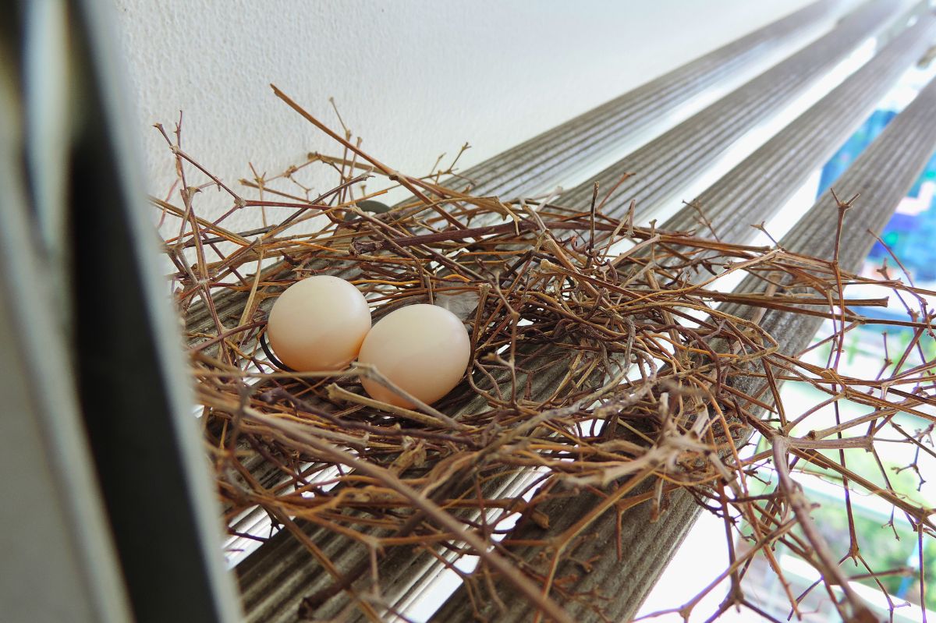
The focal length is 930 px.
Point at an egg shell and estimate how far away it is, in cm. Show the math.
Location: (416, 354)
Edge pixels: (361, 378), (466, 331)
Size in pixels = √((466 - 361)² + (378 - 331)²) = 115 px
Actual size ≈ 2.9 cm
Distance from the camera = focal length · actual size / size in pixels = 930 · 2.9 / 115 = 23.5 cm
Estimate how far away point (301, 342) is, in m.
0.241
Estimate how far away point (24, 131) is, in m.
0.110
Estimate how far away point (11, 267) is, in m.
0.109
